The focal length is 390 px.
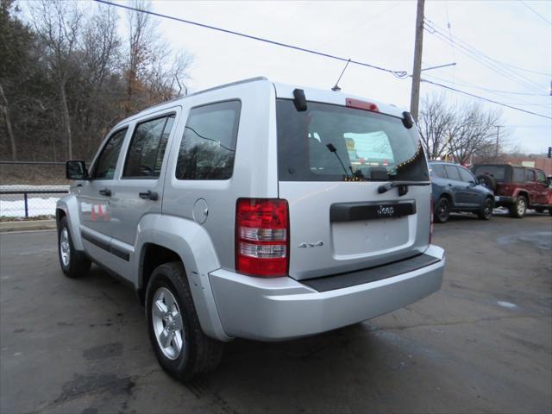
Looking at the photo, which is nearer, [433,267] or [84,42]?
[433,267]

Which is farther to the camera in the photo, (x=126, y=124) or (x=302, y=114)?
(x=126, y=124)

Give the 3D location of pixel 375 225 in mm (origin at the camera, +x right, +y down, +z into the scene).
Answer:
(690, 128, 2732)

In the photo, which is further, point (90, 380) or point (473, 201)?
point (473, 201)

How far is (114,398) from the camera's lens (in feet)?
8.54

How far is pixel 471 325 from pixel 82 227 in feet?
14.6

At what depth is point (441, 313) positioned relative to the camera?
4465 millimetres

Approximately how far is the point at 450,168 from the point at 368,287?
11347mm

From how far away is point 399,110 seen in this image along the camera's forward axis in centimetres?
325

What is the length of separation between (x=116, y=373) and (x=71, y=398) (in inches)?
14.1

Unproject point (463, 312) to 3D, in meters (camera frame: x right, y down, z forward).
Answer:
(2.15, 1.21, 4.53)

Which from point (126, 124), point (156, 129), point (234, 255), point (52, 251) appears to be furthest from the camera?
point (52, 251)

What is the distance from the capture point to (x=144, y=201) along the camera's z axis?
313 cm

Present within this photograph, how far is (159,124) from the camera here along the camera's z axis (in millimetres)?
3271

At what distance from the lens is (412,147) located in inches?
127

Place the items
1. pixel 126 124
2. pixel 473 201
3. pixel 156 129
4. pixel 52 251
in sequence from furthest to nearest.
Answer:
pixel 473 201, pixel 52 251, pixel 126 124, pixel 156 129

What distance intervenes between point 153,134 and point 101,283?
2666 mm

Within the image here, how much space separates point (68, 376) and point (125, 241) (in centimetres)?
113

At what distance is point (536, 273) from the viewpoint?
6.59 m

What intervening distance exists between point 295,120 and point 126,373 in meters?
2.20

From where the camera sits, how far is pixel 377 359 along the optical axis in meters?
3.26

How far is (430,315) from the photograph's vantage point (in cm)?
439

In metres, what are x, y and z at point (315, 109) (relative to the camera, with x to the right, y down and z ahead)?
(0.25, -0.62, 2.50)
